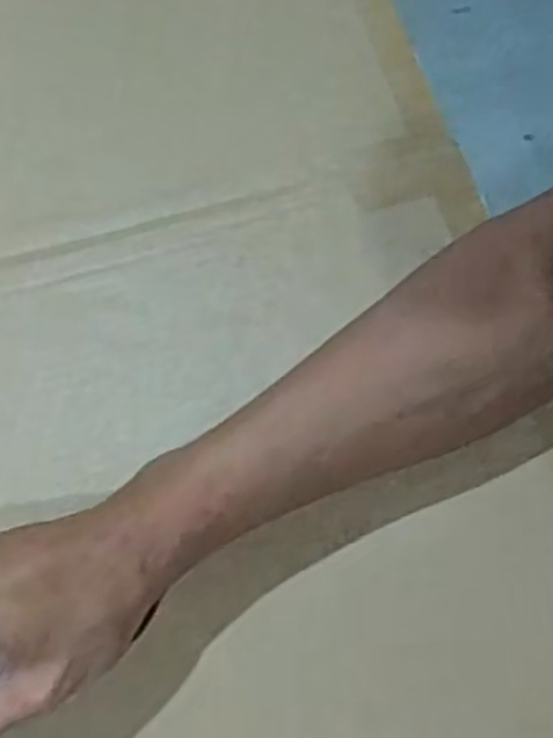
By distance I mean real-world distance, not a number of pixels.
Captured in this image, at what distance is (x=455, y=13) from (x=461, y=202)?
114.1 centimetres

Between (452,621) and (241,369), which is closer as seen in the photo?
(452,621)

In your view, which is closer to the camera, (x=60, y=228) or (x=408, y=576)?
(x=408, y=576)

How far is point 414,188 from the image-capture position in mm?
498

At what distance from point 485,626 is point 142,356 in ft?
0.700

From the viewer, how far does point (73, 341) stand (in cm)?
48.2

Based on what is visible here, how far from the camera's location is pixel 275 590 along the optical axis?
0.415 m

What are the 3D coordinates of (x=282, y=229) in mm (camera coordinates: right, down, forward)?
(3, -79, 498)

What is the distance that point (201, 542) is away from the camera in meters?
0.380

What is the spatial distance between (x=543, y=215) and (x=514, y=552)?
0.509 feet

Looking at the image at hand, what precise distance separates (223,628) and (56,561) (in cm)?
8.6

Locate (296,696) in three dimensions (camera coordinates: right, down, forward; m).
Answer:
(0.009, 0.138, 0.403)

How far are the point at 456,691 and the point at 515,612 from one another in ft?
0.140

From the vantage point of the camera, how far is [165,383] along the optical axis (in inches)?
18.54

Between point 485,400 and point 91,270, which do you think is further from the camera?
point 91,270

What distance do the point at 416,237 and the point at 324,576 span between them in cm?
18.9

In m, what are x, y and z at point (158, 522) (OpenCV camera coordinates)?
(-0.047, 0.061, 0.374)

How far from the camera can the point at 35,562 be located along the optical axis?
0.361 meters

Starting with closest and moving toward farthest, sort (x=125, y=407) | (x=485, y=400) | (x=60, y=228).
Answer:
(x=485, y=400) < (x=125, y=407) < (x=60, y=228)

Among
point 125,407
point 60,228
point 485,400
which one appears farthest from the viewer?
point 60,228

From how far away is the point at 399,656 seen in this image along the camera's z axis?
0.408m

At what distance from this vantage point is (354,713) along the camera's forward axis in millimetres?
401

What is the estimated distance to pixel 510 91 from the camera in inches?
55.93
